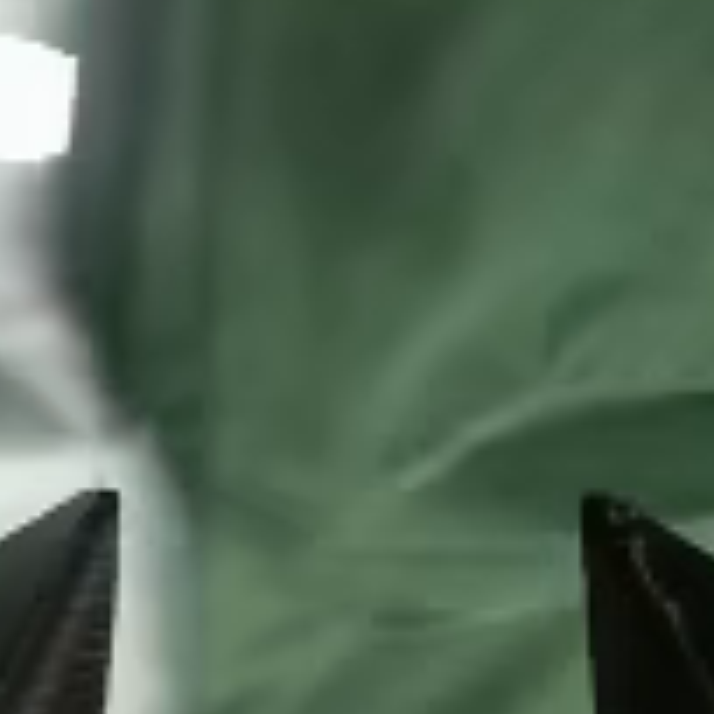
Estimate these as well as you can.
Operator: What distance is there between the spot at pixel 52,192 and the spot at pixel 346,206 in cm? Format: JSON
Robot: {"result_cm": 3.6}
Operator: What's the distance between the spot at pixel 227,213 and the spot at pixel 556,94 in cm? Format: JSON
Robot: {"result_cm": 4.1}
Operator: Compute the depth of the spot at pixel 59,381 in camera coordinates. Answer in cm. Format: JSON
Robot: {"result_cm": 17.4}
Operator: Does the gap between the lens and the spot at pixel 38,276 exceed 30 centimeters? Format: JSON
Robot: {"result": false}
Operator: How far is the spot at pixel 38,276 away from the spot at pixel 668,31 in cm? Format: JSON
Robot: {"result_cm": 7.6}
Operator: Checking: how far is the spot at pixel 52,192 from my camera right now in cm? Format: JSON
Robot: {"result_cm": 15.3}
